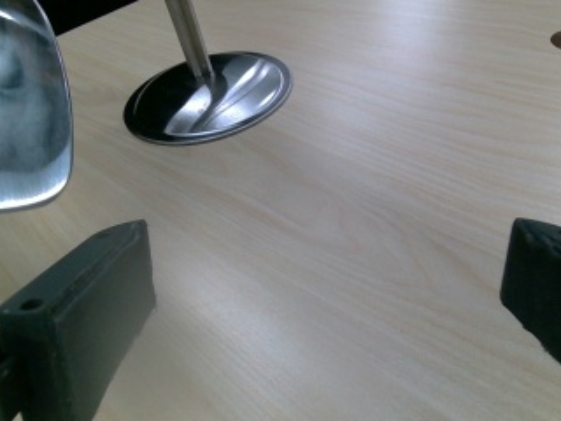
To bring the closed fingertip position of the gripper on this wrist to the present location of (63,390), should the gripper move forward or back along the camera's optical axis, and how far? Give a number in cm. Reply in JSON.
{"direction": "back", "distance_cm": 5.4}

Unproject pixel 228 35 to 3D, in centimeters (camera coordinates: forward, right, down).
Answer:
(41.7, -5.6, -19.1)

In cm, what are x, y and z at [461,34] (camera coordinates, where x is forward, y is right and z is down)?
(34.0, 16.6, -16.1)

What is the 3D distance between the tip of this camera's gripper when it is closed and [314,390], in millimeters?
78

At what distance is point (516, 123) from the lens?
24.4 cm

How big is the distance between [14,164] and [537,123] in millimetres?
287

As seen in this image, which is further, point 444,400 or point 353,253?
point 353,253

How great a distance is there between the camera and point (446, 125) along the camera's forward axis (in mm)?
254

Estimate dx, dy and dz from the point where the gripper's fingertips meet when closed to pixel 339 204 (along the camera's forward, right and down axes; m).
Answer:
(0.108, 0.022, -0.010)

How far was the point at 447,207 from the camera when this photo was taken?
20.5cm

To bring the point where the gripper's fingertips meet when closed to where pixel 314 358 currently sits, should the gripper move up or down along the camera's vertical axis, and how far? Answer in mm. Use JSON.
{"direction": "down", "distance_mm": 57}

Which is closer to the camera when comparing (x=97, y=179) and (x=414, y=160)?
(x=414, y=160)

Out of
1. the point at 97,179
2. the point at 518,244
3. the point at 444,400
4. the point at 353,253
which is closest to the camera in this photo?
the point at 518,244

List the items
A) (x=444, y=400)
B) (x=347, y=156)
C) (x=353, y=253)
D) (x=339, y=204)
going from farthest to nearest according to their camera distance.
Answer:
(x=347, y=156), (x=339, y=204), (x=353, y=253), (x=444, y=400)

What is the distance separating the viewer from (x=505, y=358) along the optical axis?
148mm

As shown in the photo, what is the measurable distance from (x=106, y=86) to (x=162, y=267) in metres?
0.252

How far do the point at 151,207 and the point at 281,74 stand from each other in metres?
0.165

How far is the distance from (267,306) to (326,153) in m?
0.116

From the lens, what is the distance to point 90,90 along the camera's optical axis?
14.97 inches

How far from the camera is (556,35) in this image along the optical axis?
1.032 feet

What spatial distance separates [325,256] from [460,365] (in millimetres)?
78

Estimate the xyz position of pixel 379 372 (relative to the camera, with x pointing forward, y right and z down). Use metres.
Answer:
(0.153, 0.040, 0.066)

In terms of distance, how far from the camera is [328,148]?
0.257m

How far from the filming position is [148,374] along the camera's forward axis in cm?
16.9

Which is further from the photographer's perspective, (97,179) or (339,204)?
(97,179)

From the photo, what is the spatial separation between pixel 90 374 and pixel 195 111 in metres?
0.266

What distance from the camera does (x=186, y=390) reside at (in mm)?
161
